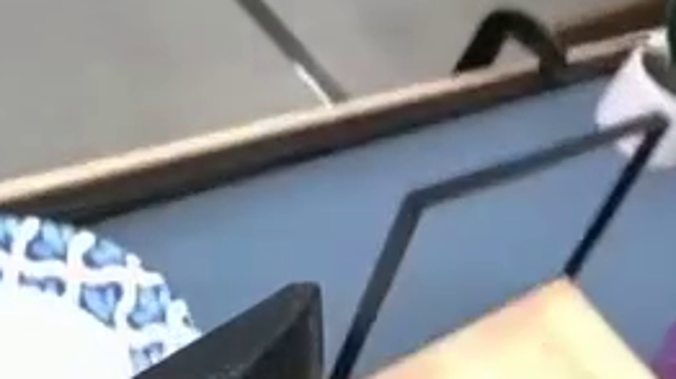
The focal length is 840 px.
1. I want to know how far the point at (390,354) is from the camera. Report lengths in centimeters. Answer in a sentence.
The estimated depth of the point at (390,354) from the camera is 51.2 centimeters.
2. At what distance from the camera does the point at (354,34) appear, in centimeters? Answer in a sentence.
The camera is separated from the point at (354,34) by 232.5 centimeters.
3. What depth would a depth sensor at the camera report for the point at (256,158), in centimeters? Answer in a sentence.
The image puts the point at (256,158) at a depth of 58.6 centimeters.
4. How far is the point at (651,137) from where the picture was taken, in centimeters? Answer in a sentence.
The camera is separated from the point at (651,137) by 46.0 centimeters.
